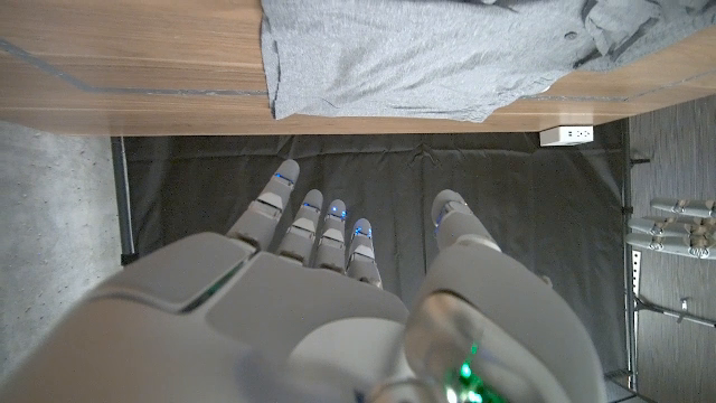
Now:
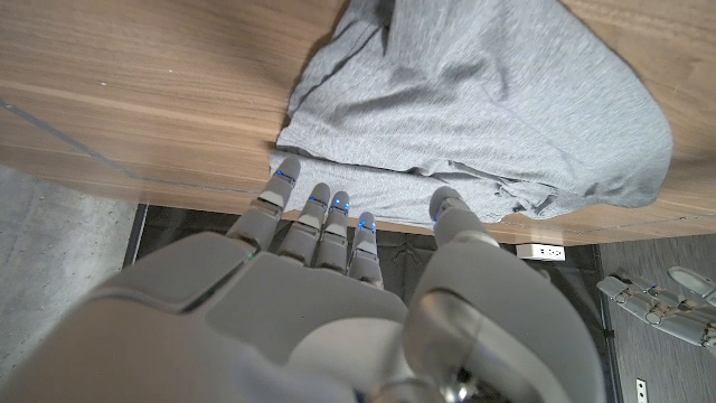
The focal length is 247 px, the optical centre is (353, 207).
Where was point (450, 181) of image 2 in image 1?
[523, 11]
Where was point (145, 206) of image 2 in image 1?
[120, 139]
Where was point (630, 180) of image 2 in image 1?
out of view
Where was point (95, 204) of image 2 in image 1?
[59, 143]
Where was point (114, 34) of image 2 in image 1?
out of view
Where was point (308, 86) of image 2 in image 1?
out of view
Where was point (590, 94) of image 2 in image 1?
out of view
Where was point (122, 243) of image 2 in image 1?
[110, 186]
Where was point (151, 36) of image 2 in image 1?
out of view
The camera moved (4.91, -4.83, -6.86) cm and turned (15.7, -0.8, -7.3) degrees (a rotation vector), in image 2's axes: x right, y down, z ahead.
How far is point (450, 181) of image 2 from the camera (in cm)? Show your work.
Match in image 1: (523, 11)
Lens distortion: small, but non-square pixels can throw off triangulation
Depth by eye ≈ 33.7 cm
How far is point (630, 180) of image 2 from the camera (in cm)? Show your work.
Match in image 1: out of view, so can't triangulate
Depth by eye ≈ 29.5 cm
